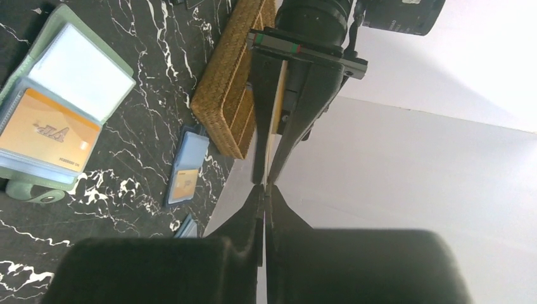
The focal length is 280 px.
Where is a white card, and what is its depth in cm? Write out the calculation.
Location: (82, 69)
Edge pixels: (47, 48), (116, 105)
Apparent span = sqrt((116 - 47)^2 + (105 - 48)^2) = 89 px
Real span: about 8.7 cm
Distance = focal length * real span / apparent span = 280 * 8.7 / 89 = 27.4 cm
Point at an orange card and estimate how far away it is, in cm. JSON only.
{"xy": [47, 130], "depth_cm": 25.1}
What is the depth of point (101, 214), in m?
0.36
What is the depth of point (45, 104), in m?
0.24
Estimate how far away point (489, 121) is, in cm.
85.7
